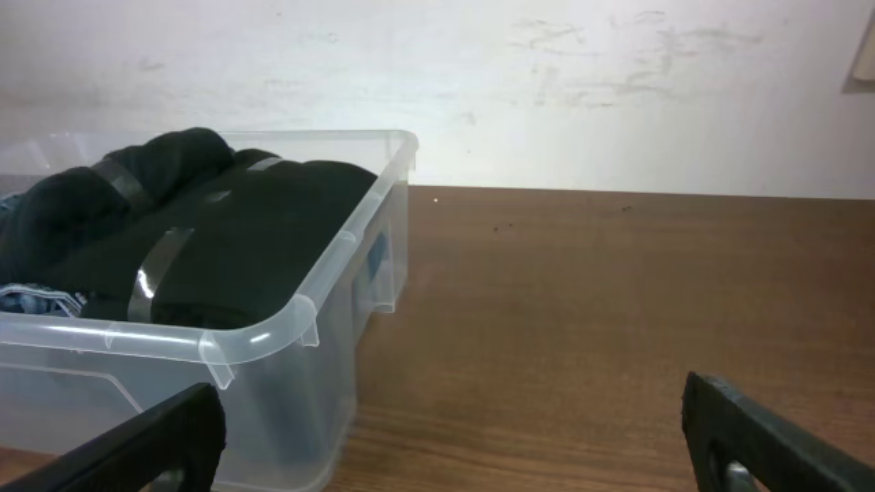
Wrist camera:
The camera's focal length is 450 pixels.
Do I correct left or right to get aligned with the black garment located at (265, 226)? Going by the photo, left.
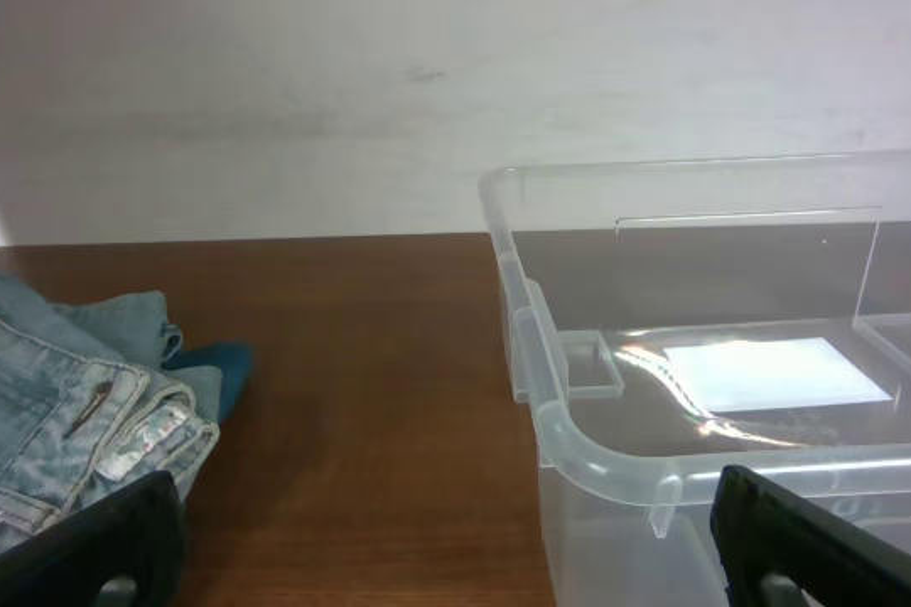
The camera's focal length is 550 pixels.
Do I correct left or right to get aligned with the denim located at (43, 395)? Going by the photo, left.
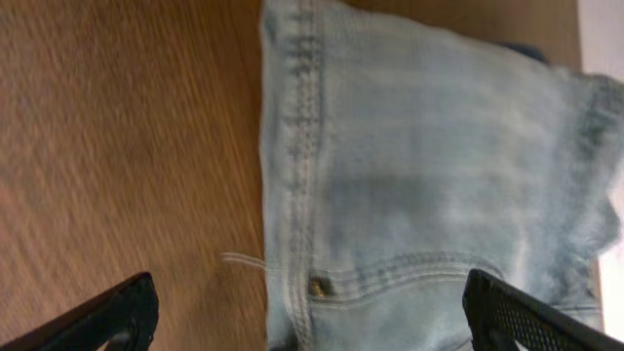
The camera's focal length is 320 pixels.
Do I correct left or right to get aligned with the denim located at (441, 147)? Going by the photo, right.
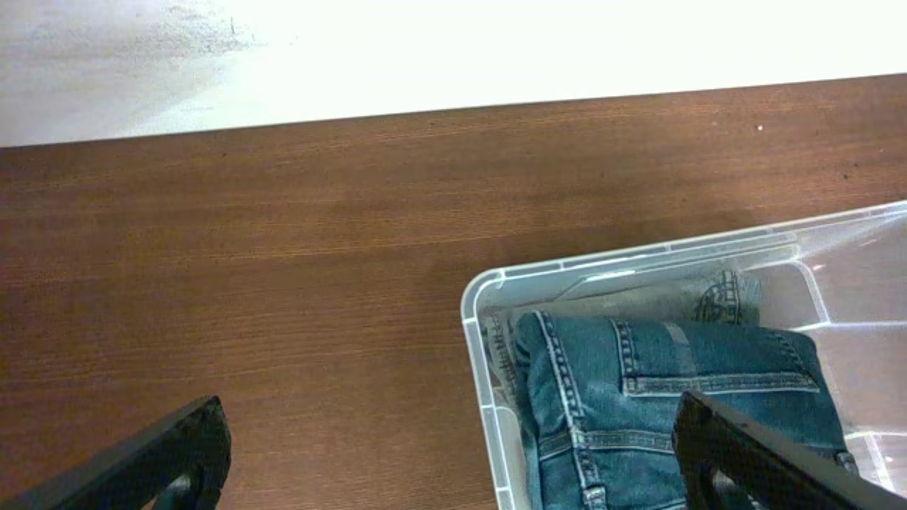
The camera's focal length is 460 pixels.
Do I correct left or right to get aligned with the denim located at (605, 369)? Going by the photo, right.
